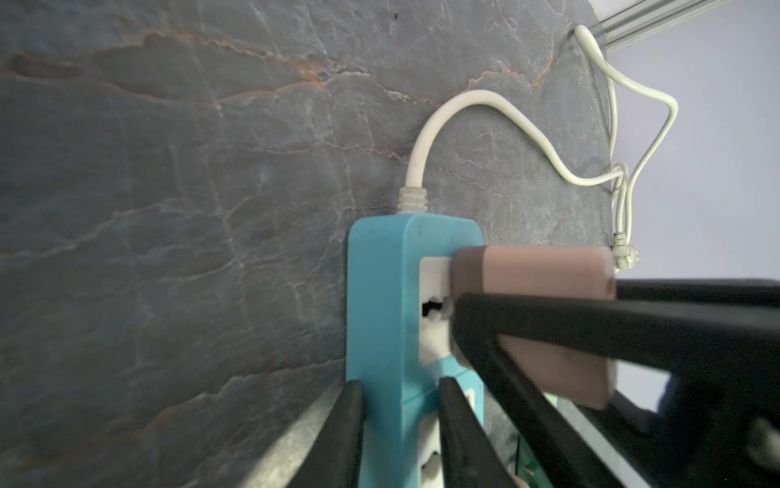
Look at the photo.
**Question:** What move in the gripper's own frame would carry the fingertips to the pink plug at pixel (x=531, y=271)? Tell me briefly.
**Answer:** Roughly 4.0 centimetres right, 4.5 centimetres up and 0.5 centimetres forward.

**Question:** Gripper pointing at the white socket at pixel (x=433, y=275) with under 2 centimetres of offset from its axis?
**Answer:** No

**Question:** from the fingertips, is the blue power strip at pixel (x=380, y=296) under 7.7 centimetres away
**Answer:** Yes

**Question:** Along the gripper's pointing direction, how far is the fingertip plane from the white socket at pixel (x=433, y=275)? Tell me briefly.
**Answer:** Estimated 1.8 centimetres.

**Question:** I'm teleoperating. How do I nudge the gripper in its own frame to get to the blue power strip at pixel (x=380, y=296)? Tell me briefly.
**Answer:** Go 0.4 centimetres left, 3.2 centimetres up and 1.2 centimetres forward.

